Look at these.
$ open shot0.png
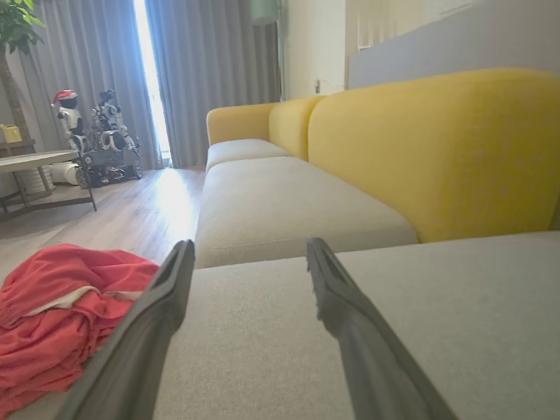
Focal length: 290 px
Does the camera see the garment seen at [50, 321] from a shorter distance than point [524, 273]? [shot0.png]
Yep.

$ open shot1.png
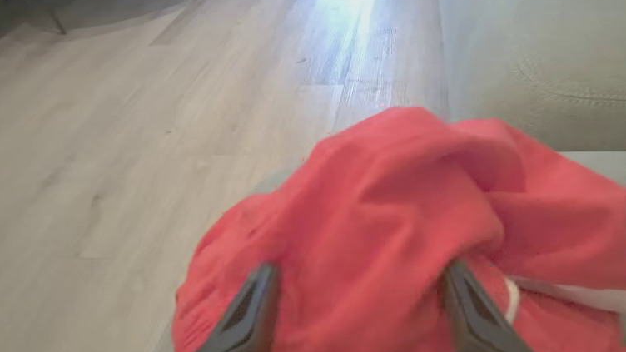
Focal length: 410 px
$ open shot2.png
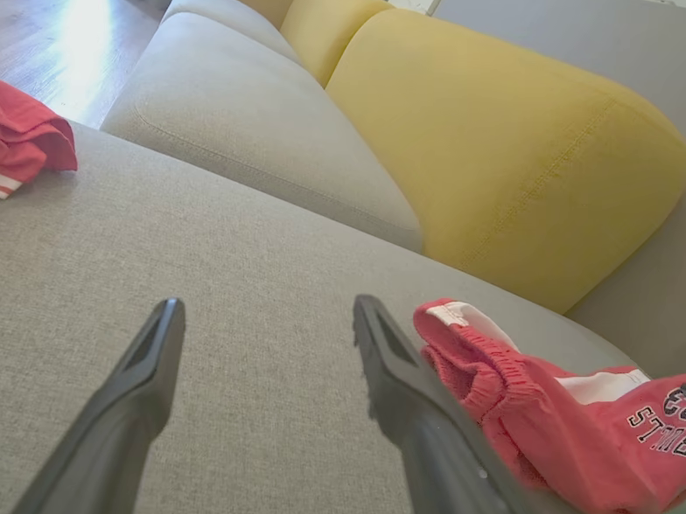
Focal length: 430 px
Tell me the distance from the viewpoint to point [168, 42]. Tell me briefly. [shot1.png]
About 61.0 inches.

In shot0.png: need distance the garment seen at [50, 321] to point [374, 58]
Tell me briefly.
About 68.8 inches apart.

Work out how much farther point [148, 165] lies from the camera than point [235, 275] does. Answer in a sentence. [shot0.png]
The gap is 123.1 inches.

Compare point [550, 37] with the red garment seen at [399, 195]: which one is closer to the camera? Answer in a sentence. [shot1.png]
It looks like the red garment seen at [399, 195] is nearer.

